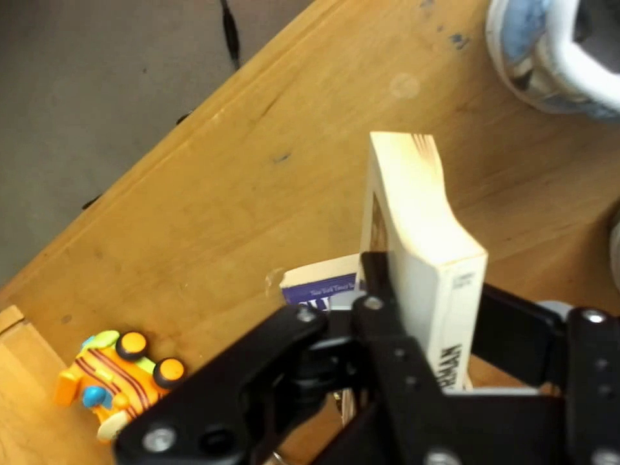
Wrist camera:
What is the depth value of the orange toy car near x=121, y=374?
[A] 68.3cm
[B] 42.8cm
[B] 42.8cm
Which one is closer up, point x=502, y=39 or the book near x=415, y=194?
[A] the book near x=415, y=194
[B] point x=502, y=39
[A] the book near x=415, y=194
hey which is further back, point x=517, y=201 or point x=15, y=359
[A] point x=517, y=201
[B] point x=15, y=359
[B] point x=15, y=359
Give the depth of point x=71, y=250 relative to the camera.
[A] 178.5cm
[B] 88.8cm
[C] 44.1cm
[C] 44.1cm
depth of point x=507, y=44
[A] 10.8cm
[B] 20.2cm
[B] 20.2cm
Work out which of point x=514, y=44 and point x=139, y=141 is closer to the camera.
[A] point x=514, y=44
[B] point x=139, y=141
[A] point x=514, y=44
